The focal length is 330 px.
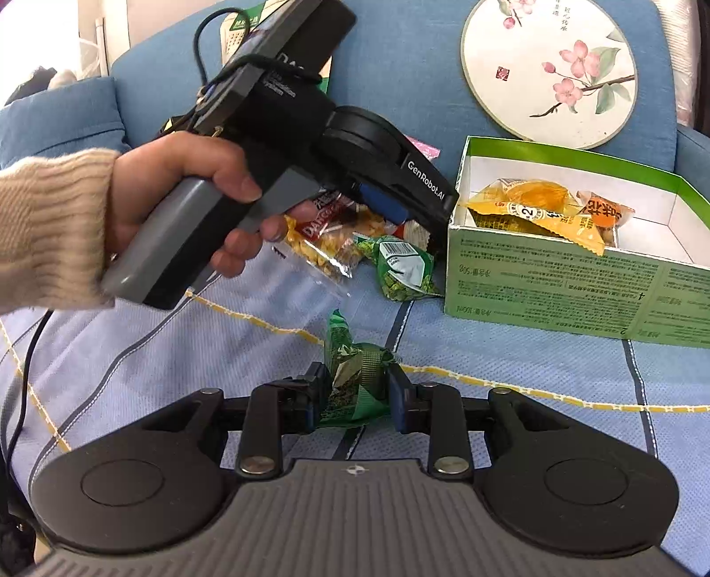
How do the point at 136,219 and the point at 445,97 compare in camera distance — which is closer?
the point at 136,219

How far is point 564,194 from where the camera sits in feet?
0.840

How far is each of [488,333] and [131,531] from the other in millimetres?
204

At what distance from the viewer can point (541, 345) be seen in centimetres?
18.3

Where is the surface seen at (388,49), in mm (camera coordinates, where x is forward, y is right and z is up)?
(322, 36, 294)

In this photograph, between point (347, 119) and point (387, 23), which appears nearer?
point (347, 119)

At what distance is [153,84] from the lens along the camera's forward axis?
0.458 m

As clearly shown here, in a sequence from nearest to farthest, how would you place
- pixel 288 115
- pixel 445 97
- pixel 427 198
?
pixel 288 115
pixel 427 198
pixel 445 97

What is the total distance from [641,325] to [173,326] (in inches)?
12.88

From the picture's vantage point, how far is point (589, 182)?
0.288 metres

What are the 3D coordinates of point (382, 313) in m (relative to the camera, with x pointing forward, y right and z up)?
(0.222, 0.016, -0.015)

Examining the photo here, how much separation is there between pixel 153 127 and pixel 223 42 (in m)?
0.250

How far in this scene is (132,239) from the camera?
14.0 centimetres

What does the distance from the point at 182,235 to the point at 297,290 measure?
11.4cm

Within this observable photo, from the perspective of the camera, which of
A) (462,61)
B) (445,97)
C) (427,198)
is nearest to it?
(427,198)

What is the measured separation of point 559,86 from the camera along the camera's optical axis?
0.253 m

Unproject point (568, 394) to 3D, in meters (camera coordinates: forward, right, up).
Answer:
(0.150, 0.116, -0.057)

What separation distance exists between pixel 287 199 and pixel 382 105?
263 mm

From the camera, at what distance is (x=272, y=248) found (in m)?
0.286

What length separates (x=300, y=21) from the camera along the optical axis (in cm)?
10.8

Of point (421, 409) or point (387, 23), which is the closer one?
point (421, 409)

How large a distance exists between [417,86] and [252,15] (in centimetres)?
26.2

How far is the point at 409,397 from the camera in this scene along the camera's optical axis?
96mm
